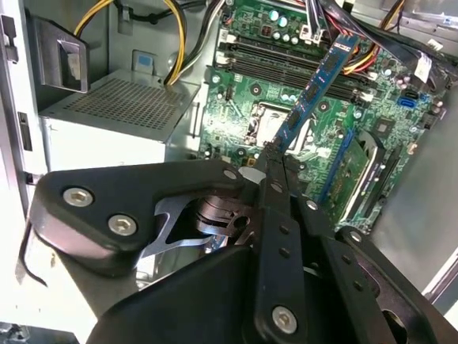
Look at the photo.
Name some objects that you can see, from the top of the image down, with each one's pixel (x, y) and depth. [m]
- yellow and black cable: [371, 54], 0.247 m
- green expansion card: [265, 56], 0.303 m
- yellow and black cable: [174, 74], 0.303 m

